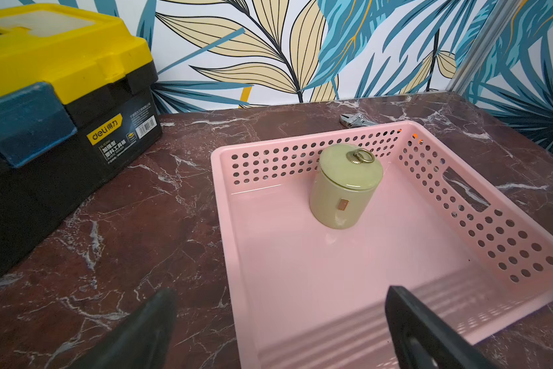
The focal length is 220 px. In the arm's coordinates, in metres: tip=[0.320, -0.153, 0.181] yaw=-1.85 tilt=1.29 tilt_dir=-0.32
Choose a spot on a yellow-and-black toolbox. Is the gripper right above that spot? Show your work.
Yellow-and-black toolbox: at (50, 76)
Spot straight below the gripper: (259, 366)
Offset right in the picture ≈ -0.237 m
Offset up in the picture ≈ 0.195 m
Picture right, in the arm's axes = (cos(yaw), sin(yaw)) = (cos(-1.85), sin(-1.85)) = (-0.276, -0.961)
Picture up, in the arm's axes = (-sin(yaw), cos(yaw)) = (0.961, -0.276)
Move = offset right × picture right + offset up × picture up = -0.237 × (-0.276, -0.961) + 0.195 × (0.961, -0.276) = (0.253, 0.174) m
New position = tip + move = (0.320, -0.153) + (0.253, 0.174) = (0.573, 0.021) m
Length of the move = √(0.253² + 0.174²) = 0.307 m
Lined up (within 0.02 m)? 0.307 ≥ 0.02, so no
